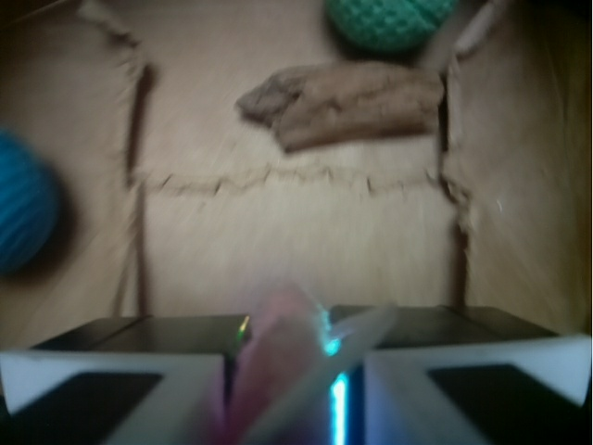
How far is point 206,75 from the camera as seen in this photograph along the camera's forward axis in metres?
0.098

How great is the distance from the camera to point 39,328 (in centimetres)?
9.1

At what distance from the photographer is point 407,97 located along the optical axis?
92mm

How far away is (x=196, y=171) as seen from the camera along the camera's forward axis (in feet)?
0.319

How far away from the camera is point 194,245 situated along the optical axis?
0.317 ft

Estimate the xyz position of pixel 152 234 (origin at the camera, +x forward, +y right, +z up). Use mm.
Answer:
(95, -41, -2)

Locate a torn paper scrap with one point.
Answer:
(348,101)

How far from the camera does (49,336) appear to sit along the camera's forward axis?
9.1 centimetres

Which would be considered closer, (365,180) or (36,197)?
(36,197)

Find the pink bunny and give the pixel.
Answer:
[271, 357]

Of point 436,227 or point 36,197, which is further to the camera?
point 436,227

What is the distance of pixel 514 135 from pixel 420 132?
0.117ft

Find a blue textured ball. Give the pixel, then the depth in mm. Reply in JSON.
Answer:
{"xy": [22, 214], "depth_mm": 72}

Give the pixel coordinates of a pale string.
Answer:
(357, 338)

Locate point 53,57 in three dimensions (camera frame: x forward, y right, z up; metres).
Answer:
(0.090, -0.073, 0.055)

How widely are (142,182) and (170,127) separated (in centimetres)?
2.0

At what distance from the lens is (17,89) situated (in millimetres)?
90

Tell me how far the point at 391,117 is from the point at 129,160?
8.3cm

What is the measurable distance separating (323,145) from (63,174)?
83 mm

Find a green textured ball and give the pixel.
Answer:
[390,20]

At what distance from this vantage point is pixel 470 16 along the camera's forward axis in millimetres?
102
